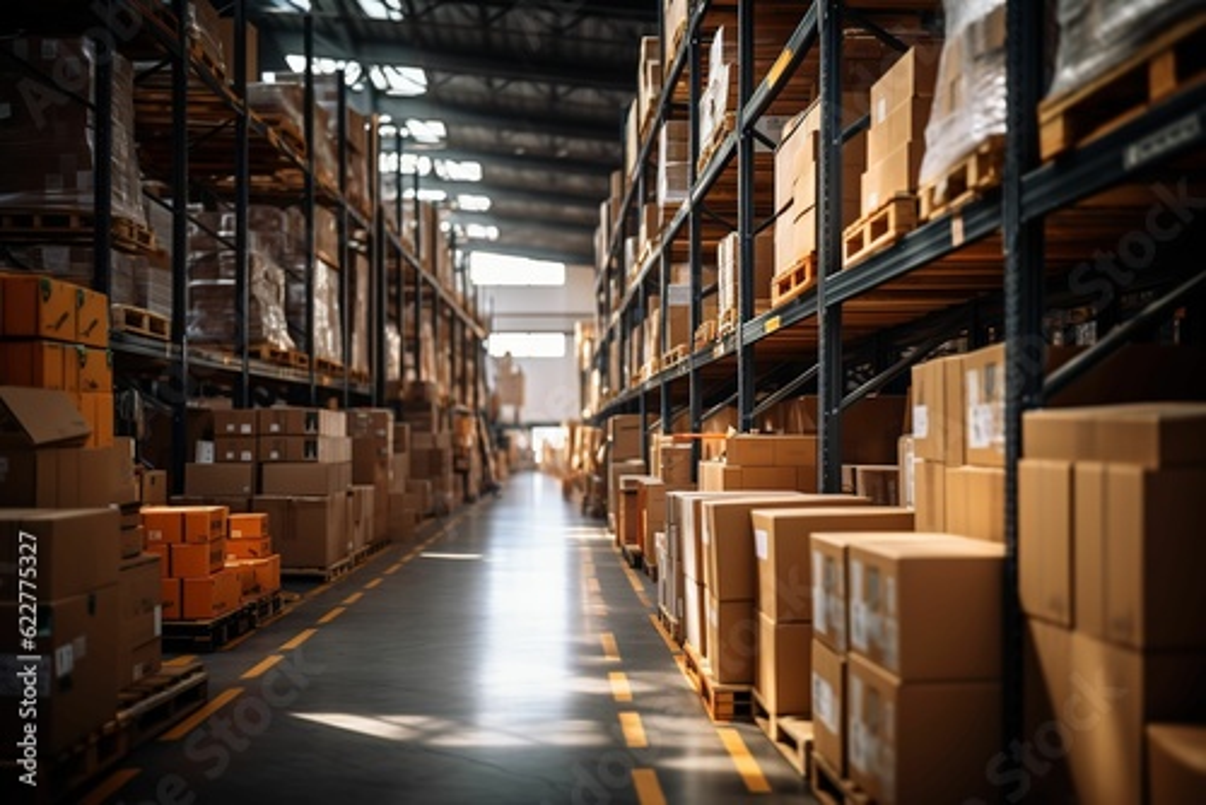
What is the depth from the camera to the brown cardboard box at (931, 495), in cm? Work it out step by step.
Edge pixels: (929, 460), (929, 532)
Real size parallel to the image plane ≈ 30.9 cm
Size in pixels = 532 - 460 = 72 px
Focal length ≈ 1100 px
Depth = focal length * real size / size in pixels = 1100 * 30.9 / 72 = 472.1 cm
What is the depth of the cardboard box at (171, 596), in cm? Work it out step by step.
Edge pixels: (171, 577), (172, 621)
Real size parallel to the image plane ≈ 31.4 cm
Size in pixels = sqrt((172 - 171)^2 + (621 - 577)^2) = 44 px
Depth = focal length * real size / size in pixels = 1100 * 31.4 / 44 = 785.0 cm
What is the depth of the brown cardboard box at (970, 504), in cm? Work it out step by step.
Edge pixels: (974, 466), (974, 537)
Real size parallel to the image plane ≈ 27.7 cm
Size in pixels = 537 - 466 = 71 px
Depth = focal length * real size / size in pixels = 1100 * 27.7 / 71 = 429.2 cm
